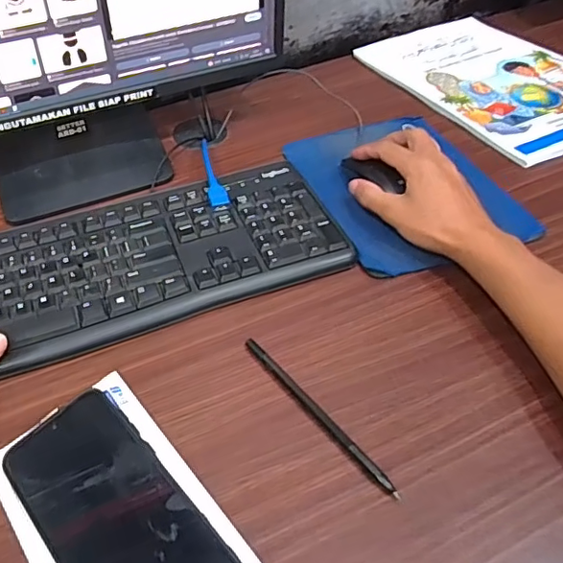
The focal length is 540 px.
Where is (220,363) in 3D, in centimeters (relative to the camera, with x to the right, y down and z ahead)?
(-5.0, 6.0, 43.0)

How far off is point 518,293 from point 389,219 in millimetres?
117

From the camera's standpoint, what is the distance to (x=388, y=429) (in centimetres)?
40.8

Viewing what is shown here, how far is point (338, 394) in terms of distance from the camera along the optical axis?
42.0 centimetres

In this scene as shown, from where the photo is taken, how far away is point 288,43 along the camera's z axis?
28.94 inches

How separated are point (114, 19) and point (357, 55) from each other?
40.1 cm

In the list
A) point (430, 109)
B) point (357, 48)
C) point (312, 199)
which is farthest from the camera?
point (357, 48)

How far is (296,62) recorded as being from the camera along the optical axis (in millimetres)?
769

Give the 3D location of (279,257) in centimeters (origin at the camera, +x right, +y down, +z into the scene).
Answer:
(-0.4, -2.3, 48.3)

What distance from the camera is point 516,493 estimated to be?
1.286ft

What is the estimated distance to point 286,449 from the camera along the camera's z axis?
396mm

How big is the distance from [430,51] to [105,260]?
0.559m

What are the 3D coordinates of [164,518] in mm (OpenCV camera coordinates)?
(-73, 139, 347)

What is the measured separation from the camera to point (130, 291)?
446 mm

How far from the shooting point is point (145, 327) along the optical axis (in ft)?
1.449

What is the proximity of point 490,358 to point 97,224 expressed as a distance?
1.133ft

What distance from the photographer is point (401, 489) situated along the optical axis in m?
0.383

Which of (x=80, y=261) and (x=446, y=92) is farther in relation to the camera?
(x=446, y=92)

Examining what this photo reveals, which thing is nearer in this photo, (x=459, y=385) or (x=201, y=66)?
(x=459, y=385)

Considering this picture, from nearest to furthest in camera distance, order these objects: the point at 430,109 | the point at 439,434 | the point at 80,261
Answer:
the point at 439,434 < the point at 80,261 < the point at 430,109

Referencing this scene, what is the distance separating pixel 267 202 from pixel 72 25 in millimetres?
256

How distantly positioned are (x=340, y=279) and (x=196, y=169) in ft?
0.704

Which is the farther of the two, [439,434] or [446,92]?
[446,92]
